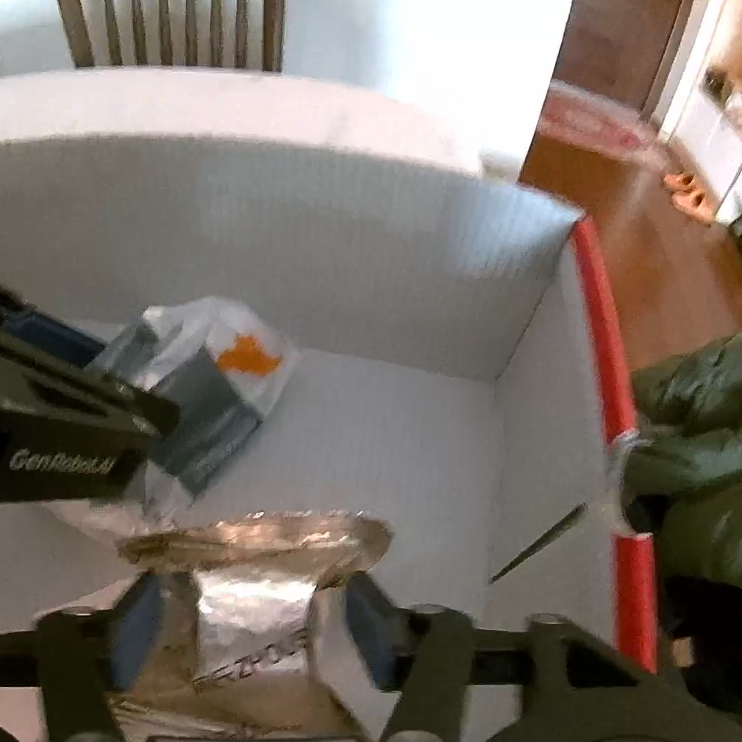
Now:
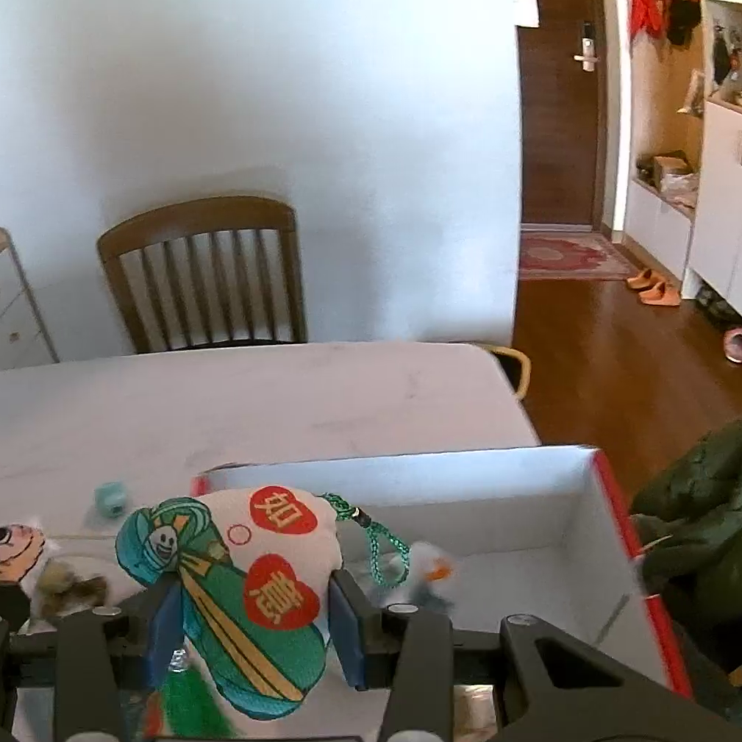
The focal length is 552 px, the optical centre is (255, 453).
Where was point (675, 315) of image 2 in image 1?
[705, 231]
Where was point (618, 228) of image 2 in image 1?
[669, 127]
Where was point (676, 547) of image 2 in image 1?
[657, 460]
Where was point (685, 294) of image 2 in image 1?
[720, 215]
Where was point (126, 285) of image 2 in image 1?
[84, 34]
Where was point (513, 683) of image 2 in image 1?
on the gripper
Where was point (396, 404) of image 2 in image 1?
[309, 142]
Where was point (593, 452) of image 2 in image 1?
[576, 219]
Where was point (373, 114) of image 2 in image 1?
out of view
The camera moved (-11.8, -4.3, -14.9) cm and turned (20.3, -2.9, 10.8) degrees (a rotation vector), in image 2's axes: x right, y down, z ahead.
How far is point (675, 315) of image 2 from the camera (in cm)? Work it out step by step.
In image 1: (705, 231)
Lens distortion: too large to triangulate
Estimated depth ≈ 183.7 cm
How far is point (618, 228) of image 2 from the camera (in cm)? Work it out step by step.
In image 1: (669, 127)
Lens distortion: too large to triangulate
Estimated depth ≈ 230.2 cm
